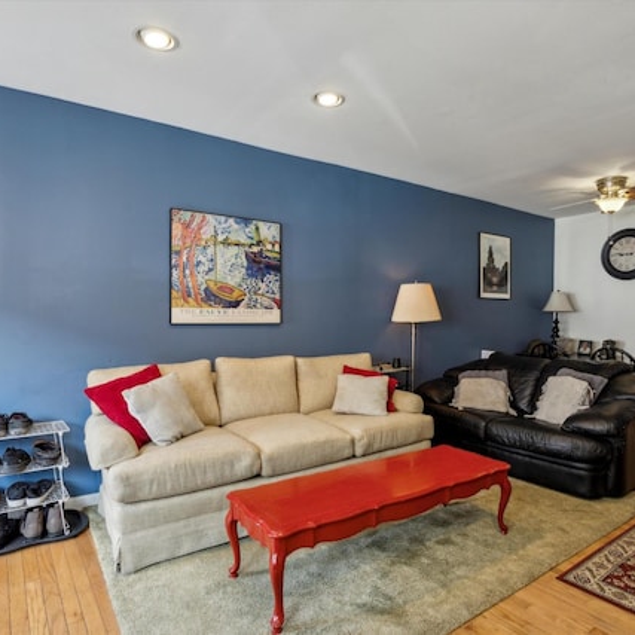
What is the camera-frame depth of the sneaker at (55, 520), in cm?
261.3
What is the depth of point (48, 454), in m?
2.66
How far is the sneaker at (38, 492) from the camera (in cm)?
261.1
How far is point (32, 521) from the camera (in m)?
2.54
